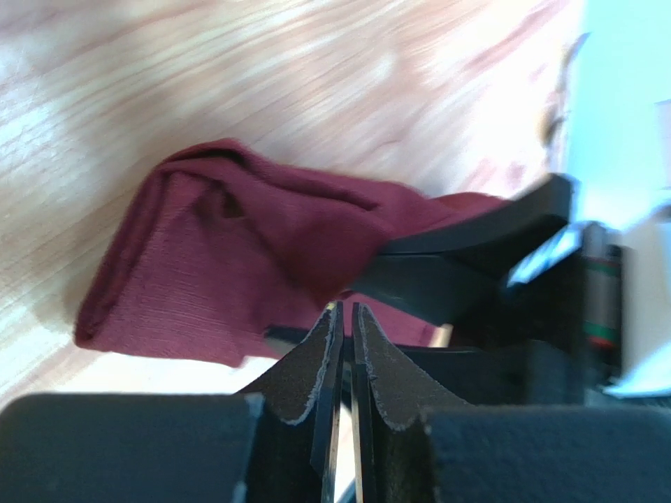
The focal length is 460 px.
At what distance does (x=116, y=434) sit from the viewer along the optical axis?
0.103 ft

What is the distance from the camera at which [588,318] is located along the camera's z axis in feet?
0.433

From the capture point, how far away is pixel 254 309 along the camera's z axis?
0.691 feet

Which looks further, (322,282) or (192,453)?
(322,282)

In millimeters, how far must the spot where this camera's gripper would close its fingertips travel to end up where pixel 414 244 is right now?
55

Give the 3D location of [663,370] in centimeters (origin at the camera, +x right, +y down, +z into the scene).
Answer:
(9.4, 3.4, 12.6)

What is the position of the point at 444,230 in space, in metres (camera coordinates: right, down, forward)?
(0.045, -0.009, 0.186)

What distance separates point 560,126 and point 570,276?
17.40 inches

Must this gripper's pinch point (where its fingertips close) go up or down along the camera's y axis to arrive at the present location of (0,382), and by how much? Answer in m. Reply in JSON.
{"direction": "down", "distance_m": 0.022}

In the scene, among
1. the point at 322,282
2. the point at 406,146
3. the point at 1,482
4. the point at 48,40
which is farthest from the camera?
the point at 406,146

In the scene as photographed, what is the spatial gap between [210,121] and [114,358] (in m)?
0.100

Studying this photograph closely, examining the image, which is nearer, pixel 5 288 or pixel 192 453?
pixel 192 453

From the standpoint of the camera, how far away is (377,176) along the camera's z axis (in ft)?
0.910

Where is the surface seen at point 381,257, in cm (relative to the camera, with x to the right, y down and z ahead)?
(2.0, 0.3, 19.3)

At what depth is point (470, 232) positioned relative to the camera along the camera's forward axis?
6.94 inches

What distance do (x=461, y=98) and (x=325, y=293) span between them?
0.648 ft

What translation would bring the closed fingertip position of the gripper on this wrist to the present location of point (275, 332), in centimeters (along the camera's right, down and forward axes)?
(-2.9, 1.4, 4.4)

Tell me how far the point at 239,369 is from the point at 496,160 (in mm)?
305

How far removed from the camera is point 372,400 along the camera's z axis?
72mm

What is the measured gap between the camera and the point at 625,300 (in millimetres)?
135

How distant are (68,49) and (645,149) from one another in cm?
65.9

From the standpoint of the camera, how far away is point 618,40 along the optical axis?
515 millimetres

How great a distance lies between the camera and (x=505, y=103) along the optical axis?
392mm

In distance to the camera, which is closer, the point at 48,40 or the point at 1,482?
the point at 1,482

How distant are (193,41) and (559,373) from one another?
6.46 inches

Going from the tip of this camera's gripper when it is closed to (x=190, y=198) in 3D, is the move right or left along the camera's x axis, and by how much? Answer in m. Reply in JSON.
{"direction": "left", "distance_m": 0.057}

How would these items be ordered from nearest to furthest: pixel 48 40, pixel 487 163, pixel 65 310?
pixel 48 40, pixel 65 310, pixel 487 163
